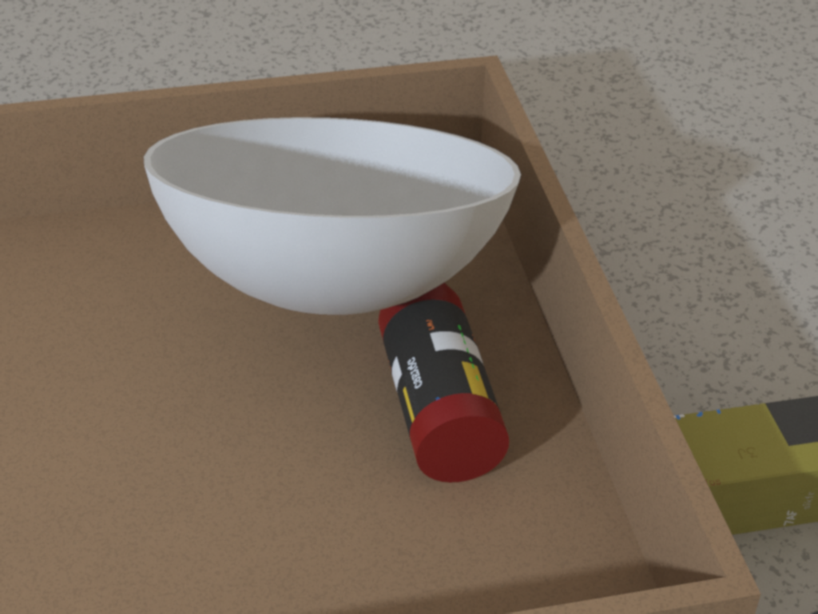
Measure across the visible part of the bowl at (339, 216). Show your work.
Actual span ~ 15.8 cm
Endpoints: (159, 206), (498, 225)
Apparent span = sqrt((498 - 159)**2 + (225 - 206)**2) = 340 px
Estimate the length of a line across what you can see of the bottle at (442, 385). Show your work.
Actual span ~ 4.3 cm
Endpoints: (399, 401), (485, 371)
Apparent span = sqrt((485 - 399)**2 + (401 - 371)**2) = 91 px
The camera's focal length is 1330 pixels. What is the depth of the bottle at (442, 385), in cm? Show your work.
Distance = focal length * actual span / apparent span = 1330 * 4.3 / 91 = 62.8 cm
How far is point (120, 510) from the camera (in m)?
0.622
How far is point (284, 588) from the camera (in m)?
0.589
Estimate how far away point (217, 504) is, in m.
0.625
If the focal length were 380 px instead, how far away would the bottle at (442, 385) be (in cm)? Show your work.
Distance = focal length * actual span / apparent span = 380 * 4.3 / 91 = 18.0 cm
